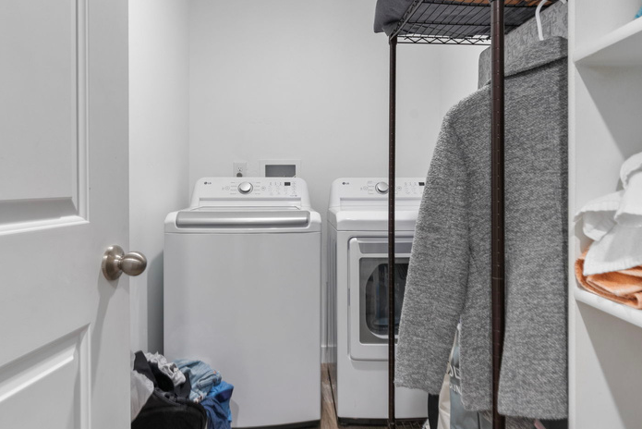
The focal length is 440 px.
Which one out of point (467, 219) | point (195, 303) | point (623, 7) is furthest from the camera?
point (195, 303)

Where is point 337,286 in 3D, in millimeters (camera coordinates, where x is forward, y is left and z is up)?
(1921, -73, -313)

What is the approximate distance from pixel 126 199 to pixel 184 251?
104cm

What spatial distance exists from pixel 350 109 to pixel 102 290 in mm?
2220

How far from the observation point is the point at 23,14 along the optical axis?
519 millimetres

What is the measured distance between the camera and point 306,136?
8.82 ft

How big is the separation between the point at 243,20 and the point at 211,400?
212 cm

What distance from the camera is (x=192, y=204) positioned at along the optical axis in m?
2.25

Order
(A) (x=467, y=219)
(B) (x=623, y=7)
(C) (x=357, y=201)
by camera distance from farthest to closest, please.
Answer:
(C) (x=357, y=201) > (A) (x=467, y=219) > (B) (x=623, y=7)

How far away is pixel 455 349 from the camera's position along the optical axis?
1.12 meters

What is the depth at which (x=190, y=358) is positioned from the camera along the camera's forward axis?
1765 millimetres

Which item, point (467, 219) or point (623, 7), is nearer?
point (623, 7)

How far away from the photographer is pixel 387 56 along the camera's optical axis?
8.86 ft

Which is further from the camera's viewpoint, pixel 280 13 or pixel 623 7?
pixel 280 13

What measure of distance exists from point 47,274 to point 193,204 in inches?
67.6

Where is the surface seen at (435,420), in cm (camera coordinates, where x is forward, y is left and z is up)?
(140, -37, -66)

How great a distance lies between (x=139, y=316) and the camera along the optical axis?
177 cm

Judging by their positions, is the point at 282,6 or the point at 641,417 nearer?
the point at 641,417

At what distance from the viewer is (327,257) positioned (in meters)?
2.53

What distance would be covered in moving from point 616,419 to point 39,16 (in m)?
1.03

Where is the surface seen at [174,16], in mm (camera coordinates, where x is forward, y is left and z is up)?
(2255, 757, 1022)

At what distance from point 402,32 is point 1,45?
4.23 feet

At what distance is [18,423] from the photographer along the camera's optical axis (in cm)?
53
